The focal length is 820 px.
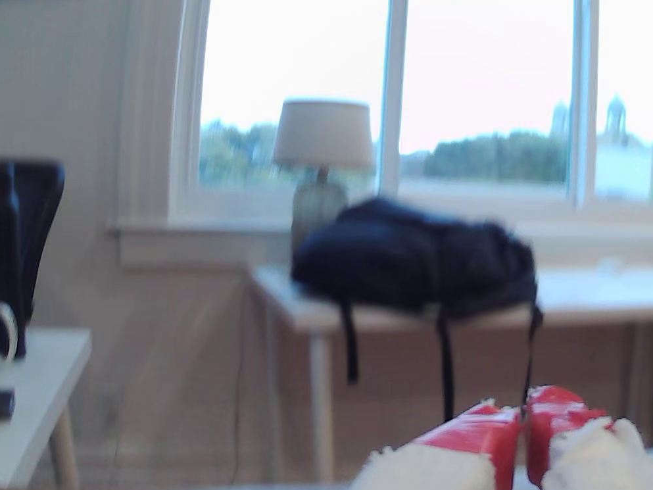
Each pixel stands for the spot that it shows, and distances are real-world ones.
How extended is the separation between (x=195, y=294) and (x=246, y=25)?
1.855ft

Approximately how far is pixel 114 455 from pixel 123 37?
87.2 centimetres

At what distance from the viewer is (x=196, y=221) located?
162.9cm

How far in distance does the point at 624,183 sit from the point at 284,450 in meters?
1.021

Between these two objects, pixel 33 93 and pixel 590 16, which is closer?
pixel 33 93

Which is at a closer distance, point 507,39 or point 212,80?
point 212,80

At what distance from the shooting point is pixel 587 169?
1.827 m

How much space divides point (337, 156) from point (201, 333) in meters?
0.472

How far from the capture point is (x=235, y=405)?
5.475 ft

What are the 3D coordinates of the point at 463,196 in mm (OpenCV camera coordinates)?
(301, -107, 1783)

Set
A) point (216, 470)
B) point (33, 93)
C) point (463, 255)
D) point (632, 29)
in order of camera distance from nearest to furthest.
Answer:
point (463, 255), point (33, 93), point (216, 470), point (632, 29)

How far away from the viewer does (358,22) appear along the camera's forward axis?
5.539ft

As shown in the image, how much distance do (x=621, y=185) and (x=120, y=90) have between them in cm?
118.9

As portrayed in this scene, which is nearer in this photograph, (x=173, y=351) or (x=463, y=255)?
(x=463, y=255)

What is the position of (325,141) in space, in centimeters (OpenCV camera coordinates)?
(-0.3, -18.6, 146.3)

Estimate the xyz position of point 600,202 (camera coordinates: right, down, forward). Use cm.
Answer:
(64.8, -10.3, 185.5)

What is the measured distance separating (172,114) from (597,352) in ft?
3.565

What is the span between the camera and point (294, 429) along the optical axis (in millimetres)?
1659

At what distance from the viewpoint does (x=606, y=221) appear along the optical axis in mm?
1854

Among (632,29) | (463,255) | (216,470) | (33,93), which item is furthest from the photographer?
(632,29)

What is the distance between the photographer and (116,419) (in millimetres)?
1626

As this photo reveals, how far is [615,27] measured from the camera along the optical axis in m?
1.820

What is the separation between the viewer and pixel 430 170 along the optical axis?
1.772m
